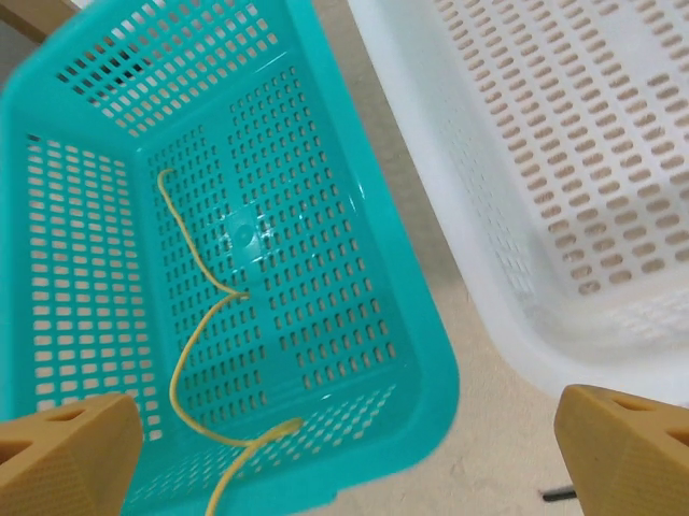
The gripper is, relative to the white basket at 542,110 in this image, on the left.
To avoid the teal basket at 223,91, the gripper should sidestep right.
